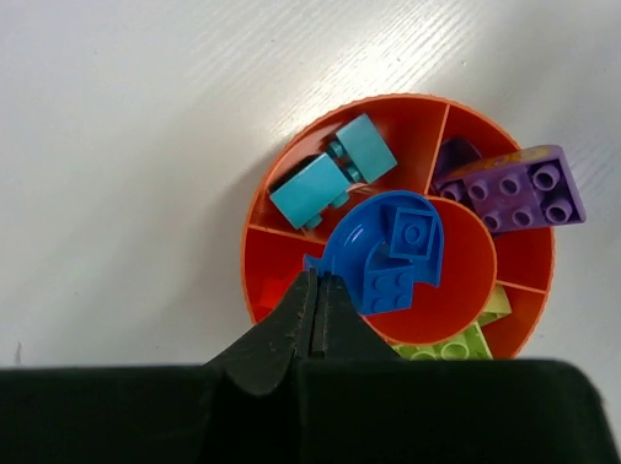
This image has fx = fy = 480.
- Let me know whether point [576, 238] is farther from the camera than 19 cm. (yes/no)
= yes
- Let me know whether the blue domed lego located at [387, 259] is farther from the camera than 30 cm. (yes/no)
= no
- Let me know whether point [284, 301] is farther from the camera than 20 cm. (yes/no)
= no
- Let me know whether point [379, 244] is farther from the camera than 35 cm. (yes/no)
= no
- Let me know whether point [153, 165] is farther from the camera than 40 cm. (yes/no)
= no
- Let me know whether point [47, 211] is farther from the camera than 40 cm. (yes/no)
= no
